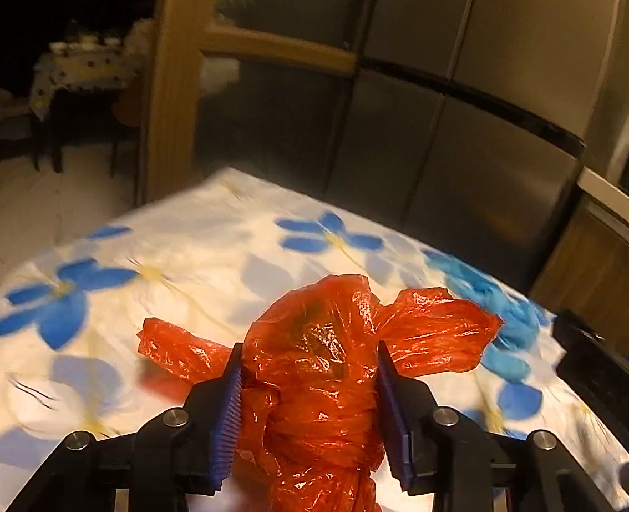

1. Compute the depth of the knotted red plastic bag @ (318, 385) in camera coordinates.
Roughly 9.1 cm
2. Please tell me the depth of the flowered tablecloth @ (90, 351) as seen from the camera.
Roughly 14.8 cm
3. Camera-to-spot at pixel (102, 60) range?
Roughly 141.5 cm
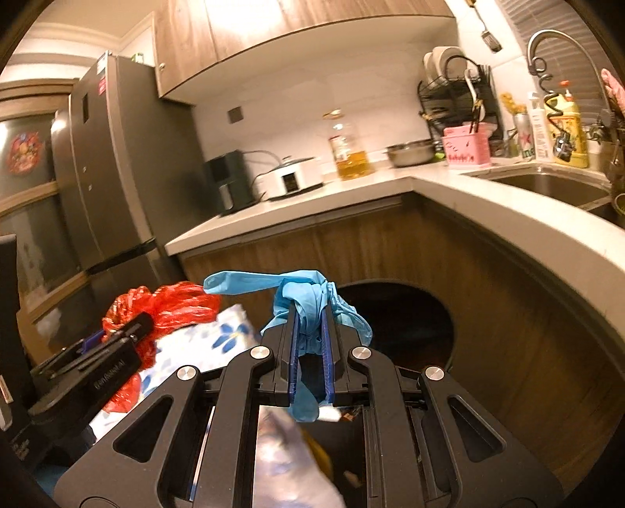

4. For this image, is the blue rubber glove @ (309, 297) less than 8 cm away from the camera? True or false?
False
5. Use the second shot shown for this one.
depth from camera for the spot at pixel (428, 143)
Roughly 91.6 cm
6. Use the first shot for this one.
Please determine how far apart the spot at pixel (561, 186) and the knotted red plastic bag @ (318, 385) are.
Roughly 72.7 cm
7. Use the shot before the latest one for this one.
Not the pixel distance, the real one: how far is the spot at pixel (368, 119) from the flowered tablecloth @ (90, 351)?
Roughly 99.7 cm
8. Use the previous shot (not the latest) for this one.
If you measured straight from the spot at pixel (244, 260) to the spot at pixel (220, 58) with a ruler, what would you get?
Roughly 80.4 cm
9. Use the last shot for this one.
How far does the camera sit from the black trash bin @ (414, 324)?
Roughly 30.7 cm
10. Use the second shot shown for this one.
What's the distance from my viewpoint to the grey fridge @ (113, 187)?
Roughly 68.5 cm
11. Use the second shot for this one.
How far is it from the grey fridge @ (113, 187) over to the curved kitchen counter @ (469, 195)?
Roughly 111.9 cm
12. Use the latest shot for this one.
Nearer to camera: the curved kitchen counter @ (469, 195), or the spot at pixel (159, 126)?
The curved kitchen counter @ (469, 195)
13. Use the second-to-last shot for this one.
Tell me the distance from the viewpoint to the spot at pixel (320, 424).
Roughly 8.5 cm
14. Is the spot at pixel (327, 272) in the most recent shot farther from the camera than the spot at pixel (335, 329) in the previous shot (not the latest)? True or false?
True
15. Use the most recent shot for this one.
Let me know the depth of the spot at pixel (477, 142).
Roughly 51.0 cm
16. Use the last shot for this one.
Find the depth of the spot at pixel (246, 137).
Roughly 123.3 cm
